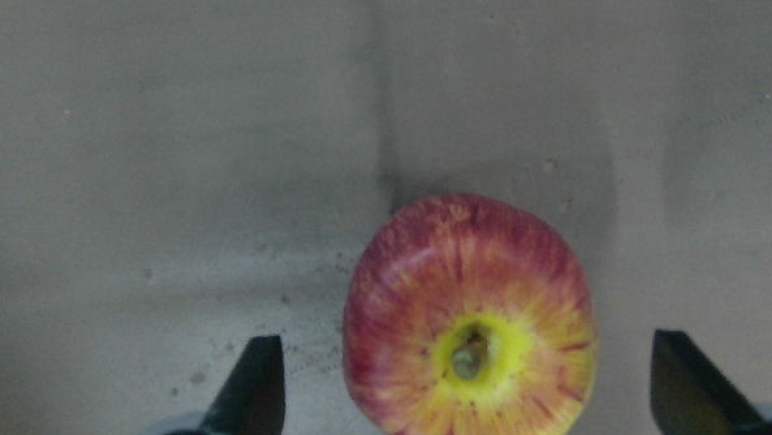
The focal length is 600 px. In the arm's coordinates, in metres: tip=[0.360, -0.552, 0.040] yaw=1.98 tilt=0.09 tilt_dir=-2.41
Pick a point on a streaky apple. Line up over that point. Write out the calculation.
Streaky apple: pixel (473, 341)
Where the gripper would land: (464, 349)
Offset right in the picture ≈ 0.002 m
Offset up in the picture ≈ 0.009 m
Picture right, in the arm's axes = (cos(yaw), sin(yaw)) = (cos(1.98), sin(1.98)) = (-0.398, 0.917)
Picture up, in the arm's axes = (-sin(yaw), cos(yaw)) = (-0.917, -0.398)
Move = offset right × picture right + offset up × picture up = 0.002 × (-0.398, 0.917) + 0.009 × (-0.917, -0.398) = (-0.009, -0.002) m
Target = tip + move = (0.360, -0.552) + (-0.009, -0.002) = (0.351, -0.554) m
Distance to move = √((-0.009)² + (-0.002)²) = 0.009 m
Already lined up (within 0.02 m)? 0.009 < 0.02, so yes
